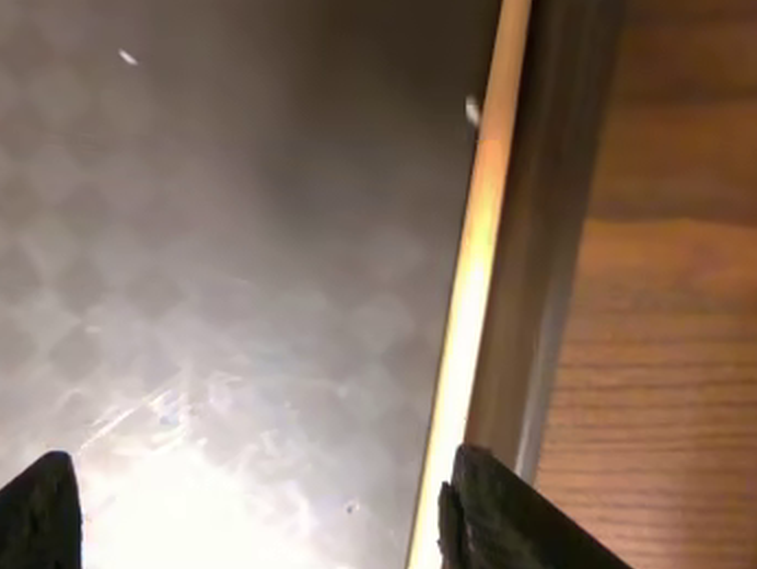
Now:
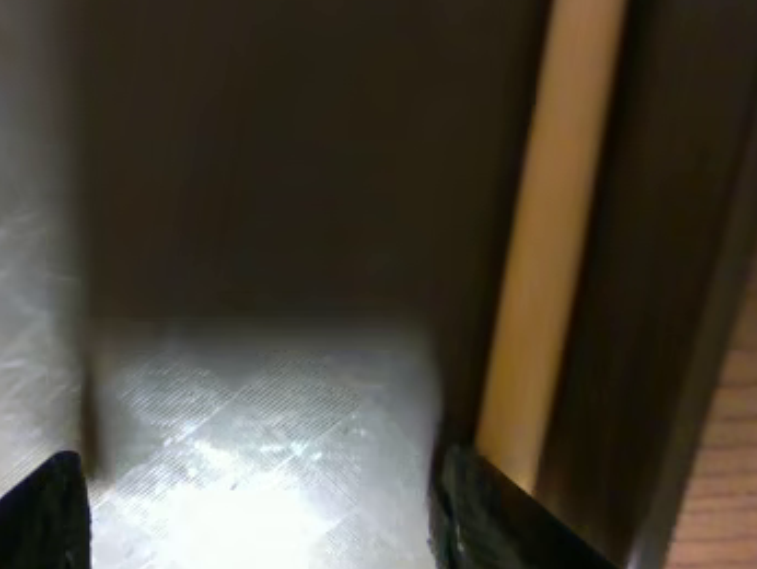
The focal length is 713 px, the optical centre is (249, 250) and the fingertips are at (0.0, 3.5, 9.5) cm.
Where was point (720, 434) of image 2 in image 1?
[589, 399]
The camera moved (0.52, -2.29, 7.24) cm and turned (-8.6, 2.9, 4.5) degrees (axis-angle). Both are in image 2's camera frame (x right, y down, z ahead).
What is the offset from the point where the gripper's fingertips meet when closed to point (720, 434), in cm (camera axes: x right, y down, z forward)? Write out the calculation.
Same point in image 1: (589, 399)
Lens distortion: small
Corrected for the turn = (589, 399) rotated by (8.6, -2.9, -4.5) degrees = (547, 263)
Parallax in x = 547 − 720 = -173 px
Pixels from centre = 547 − 249 = 298 px
Depth = (focal length × move right − pixels from centre × move ahead) / parallax = (713 × 0.52 − 298 × 7.24) / (-173) = (370.76 − 2157.52) / (-173) = -1786.76 / (-173) = 10.3 cm
Right of the camera = (x − centre x) × depth / focal length = (720 − 249) × 10.3 / 713 = 6.8 cm
Down from the camera = (y − centre y) × depth / focal length = (434 − 250) × 10.3 / 713 = 2.7 cm
Offset = (right, down, depth) − fingertips = (6.8, 2.7, 10.3) − (0.0, 3.5, 9.5) = (6.8, -0.8, 0.8) cm
Between the fingers? no
